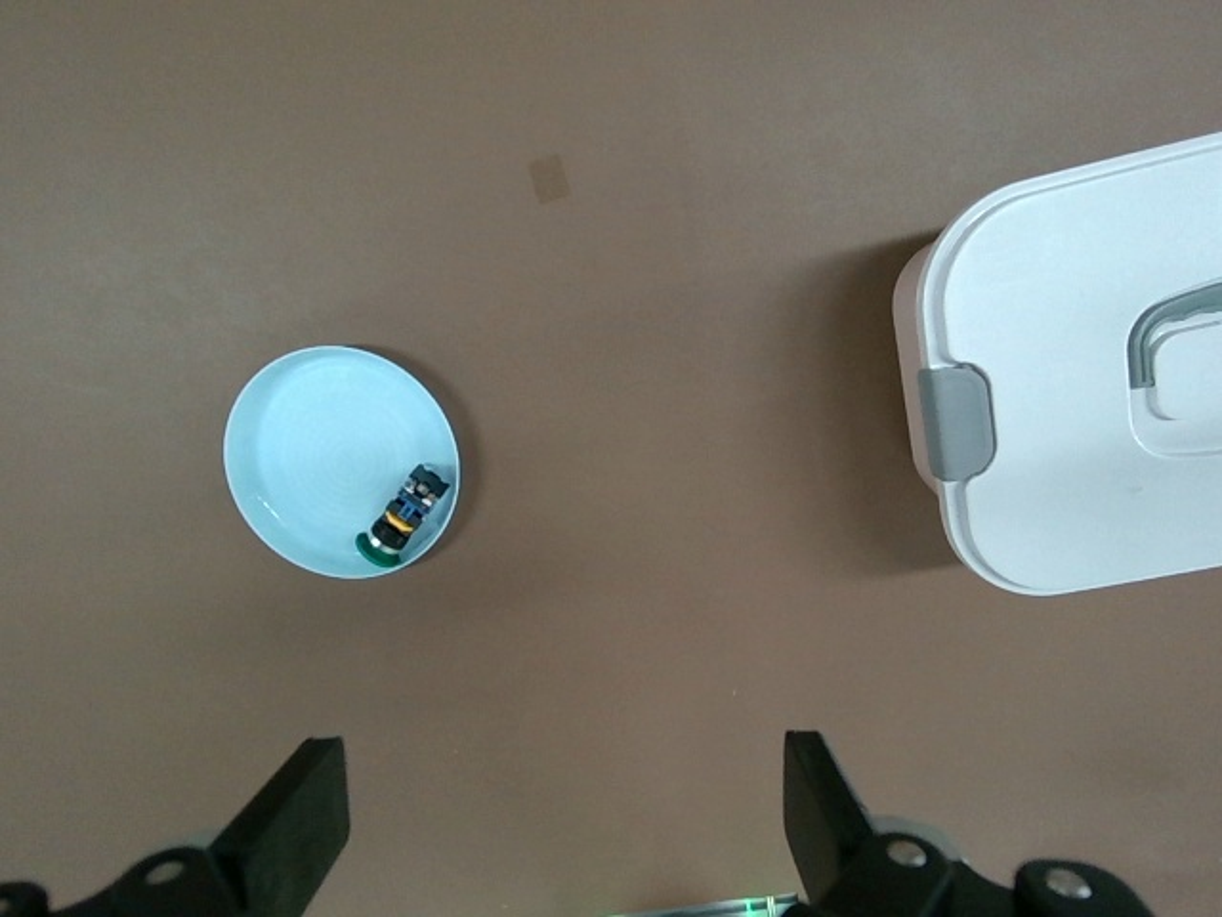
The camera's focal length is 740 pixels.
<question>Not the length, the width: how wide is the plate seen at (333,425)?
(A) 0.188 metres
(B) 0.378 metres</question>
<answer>(A)</answer>
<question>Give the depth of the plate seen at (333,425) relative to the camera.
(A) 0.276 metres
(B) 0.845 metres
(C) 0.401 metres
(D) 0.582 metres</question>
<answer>(D)</answer>
